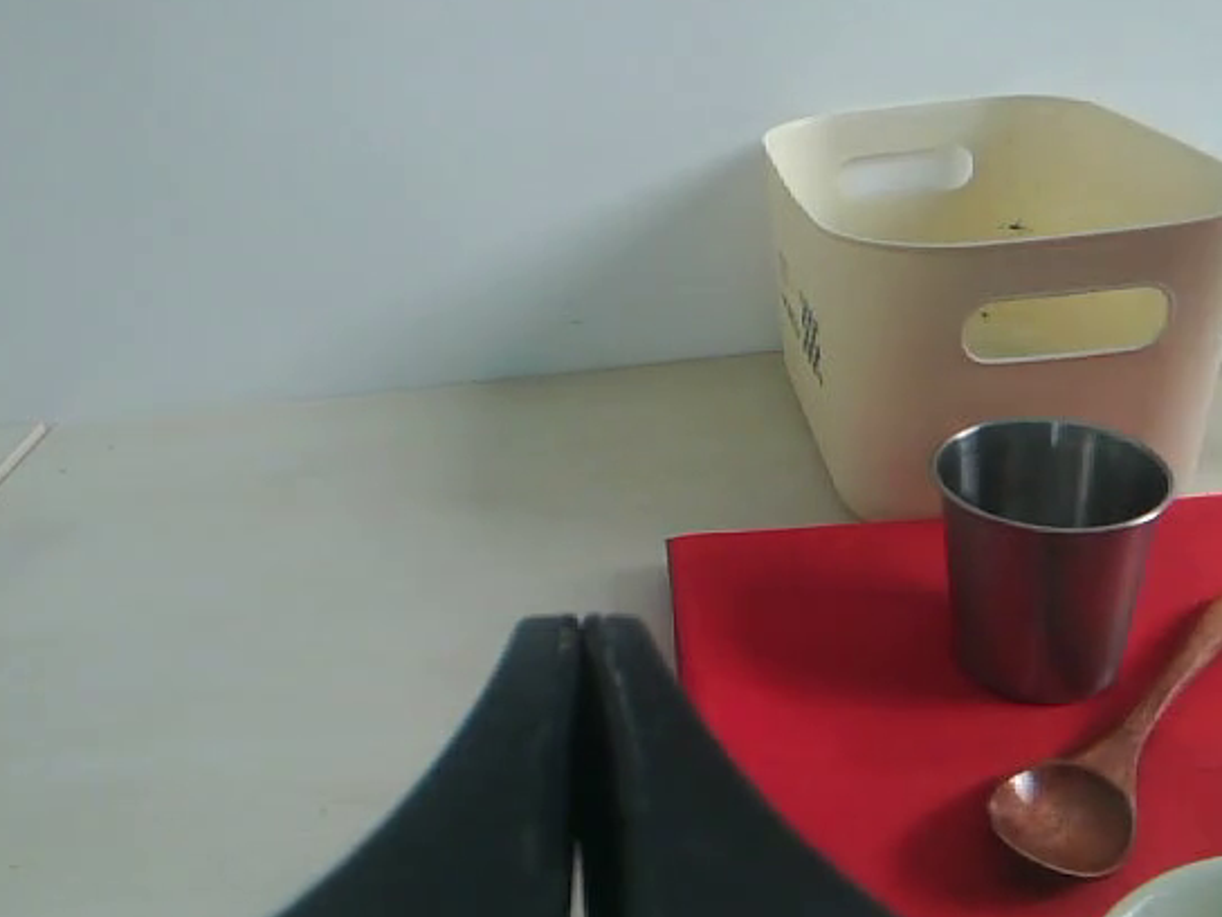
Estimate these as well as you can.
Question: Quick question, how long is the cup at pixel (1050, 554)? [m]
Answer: Around 0.096 m long.

